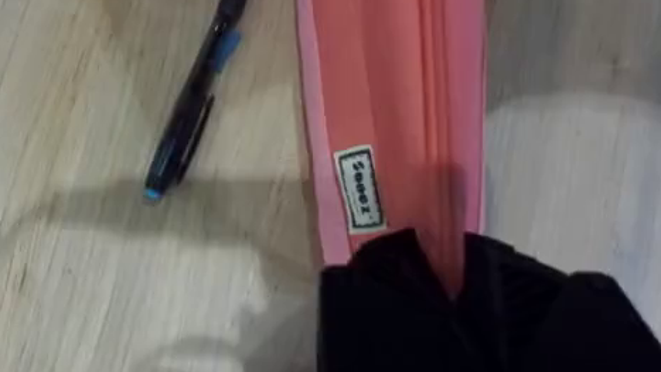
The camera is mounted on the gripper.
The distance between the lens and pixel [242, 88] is twenty-six centimetres.
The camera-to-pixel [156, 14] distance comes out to twenty-six centimetres.
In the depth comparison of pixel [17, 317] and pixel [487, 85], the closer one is pixel [17, 317].
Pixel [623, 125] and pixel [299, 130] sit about eighteen centimetres from each other.
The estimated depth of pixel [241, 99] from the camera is twenty-six centimetres.
